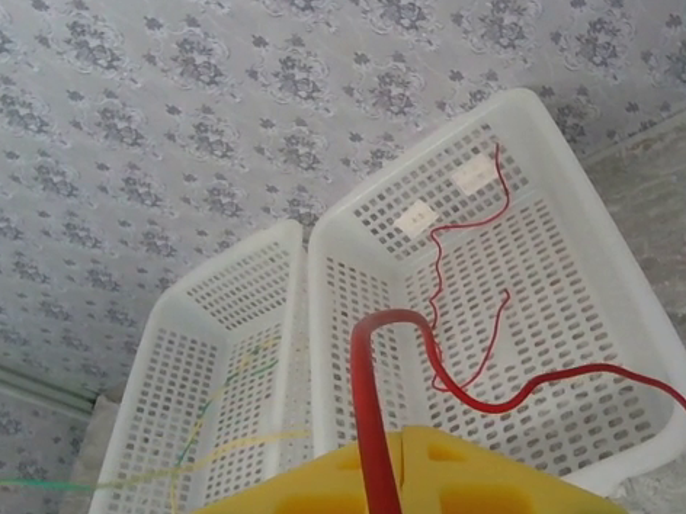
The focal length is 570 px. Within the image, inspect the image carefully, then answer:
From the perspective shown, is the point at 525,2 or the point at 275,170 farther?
the point at 275,170

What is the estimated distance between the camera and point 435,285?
57.5 centimetres

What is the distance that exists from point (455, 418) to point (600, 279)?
0.560 feet

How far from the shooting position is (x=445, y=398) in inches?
19.68

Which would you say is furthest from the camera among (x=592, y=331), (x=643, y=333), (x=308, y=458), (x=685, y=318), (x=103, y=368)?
(x=103, y=368)

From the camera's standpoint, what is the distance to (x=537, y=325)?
1.543ft

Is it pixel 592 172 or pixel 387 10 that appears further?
pixel 592 172

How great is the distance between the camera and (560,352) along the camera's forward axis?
1.458ft

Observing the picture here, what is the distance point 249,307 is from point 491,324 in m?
0.34

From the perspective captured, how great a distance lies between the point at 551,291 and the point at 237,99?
332 millimetres

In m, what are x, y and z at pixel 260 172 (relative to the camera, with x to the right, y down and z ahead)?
(-0.084, -0.089, 0.598)

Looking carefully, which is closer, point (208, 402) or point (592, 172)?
point (592, 172)

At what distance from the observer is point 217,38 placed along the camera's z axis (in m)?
0.48

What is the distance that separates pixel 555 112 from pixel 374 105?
0.567 feet

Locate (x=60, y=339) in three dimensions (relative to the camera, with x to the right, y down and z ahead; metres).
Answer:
(-0.414, 0.121, 0.876)

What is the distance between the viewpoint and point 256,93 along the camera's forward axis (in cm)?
52.3

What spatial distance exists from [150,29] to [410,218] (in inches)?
11.61

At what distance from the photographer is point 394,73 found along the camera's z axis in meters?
0.50

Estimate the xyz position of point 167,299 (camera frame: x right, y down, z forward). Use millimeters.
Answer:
(-219, 54, 738)

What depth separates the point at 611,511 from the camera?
0.207 ft

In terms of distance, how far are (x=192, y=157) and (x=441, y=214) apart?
0.849 ft

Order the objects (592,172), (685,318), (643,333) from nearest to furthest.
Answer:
(643,333) < (685,318) < (592,172)

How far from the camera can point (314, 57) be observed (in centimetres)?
49.1
